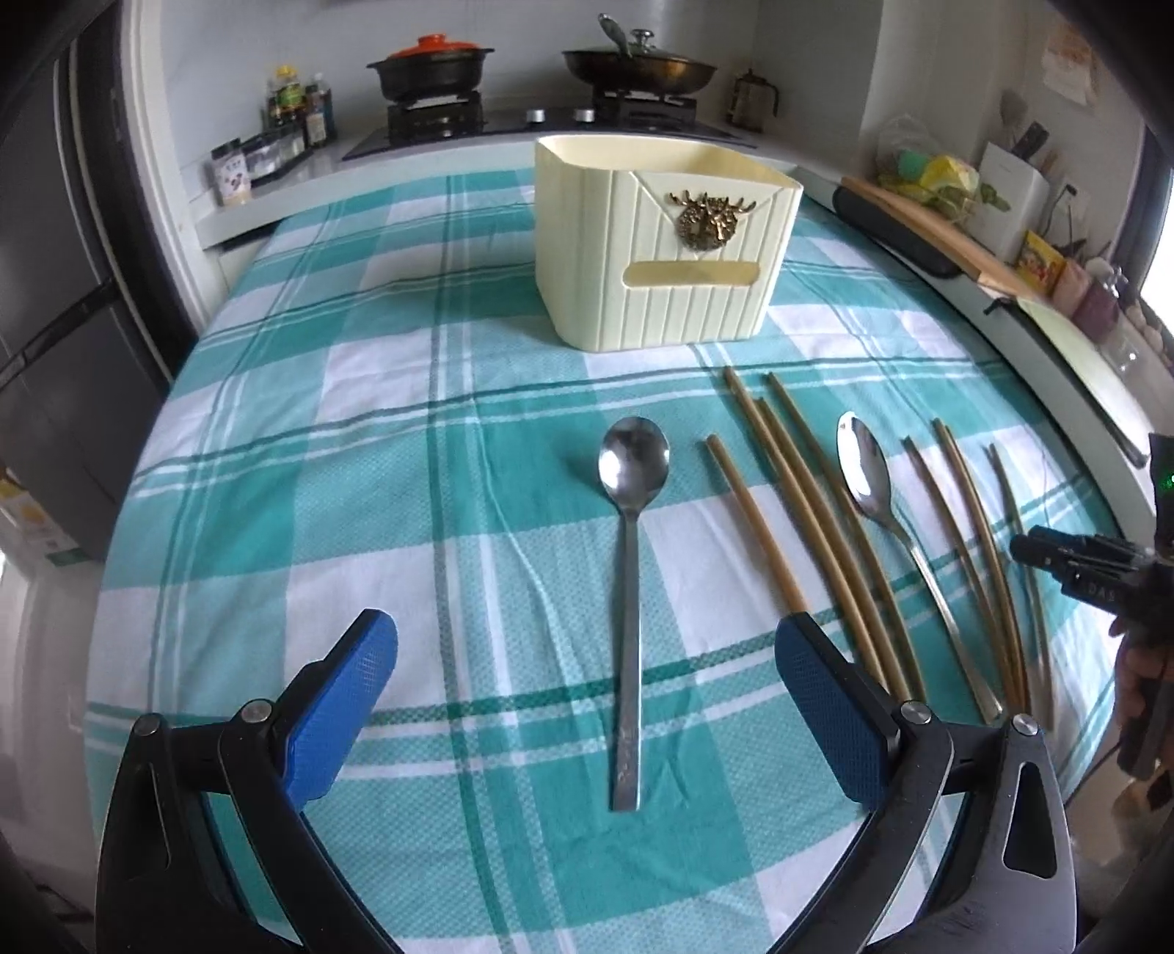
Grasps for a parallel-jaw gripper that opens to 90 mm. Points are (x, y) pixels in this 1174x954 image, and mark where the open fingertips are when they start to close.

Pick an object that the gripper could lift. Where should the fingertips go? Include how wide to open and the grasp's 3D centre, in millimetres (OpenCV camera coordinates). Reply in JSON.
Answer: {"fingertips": [[578, 456], [688, 478]], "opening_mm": 57, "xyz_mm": [25, -9, 228]}

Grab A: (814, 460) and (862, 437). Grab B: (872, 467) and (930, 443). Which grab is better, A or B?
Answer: A

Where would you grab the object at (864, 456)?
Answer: [[807, 474], [888, 449]]

